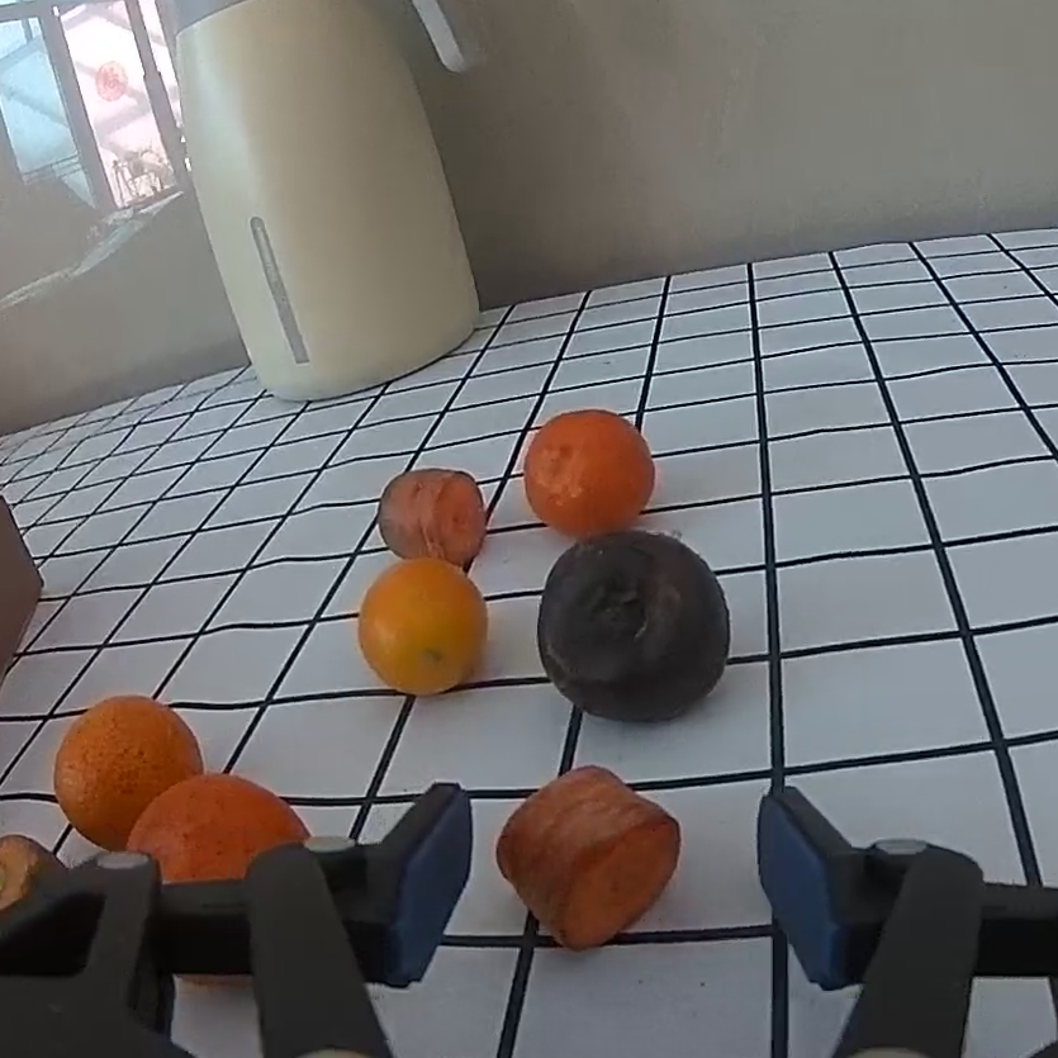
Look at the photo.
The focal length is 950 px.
1. In a selfie-style mirrored version of this photo, is the cream thermos jug on the right side? Return JSON.
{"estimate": "yes"}
2. If the cream thermos jug tows the dark fruit at pixel 635,617 behind it, which way is the pair heading in the image, right or left? Return JSON.
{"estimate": "left"}
3. Which side of the photo, bottom or top, should a crop start from so that the carrot stub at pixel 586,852 disappears before the dark fruit at pixel 635,617? Return JSON.
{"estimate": "bottom"}
4. Suppose the picture is drawn on a screen starting at its bottom row. Which shows up first, the cream thermos jug or the carrot stub? Return JSON.
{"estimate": "the carrot stub"}
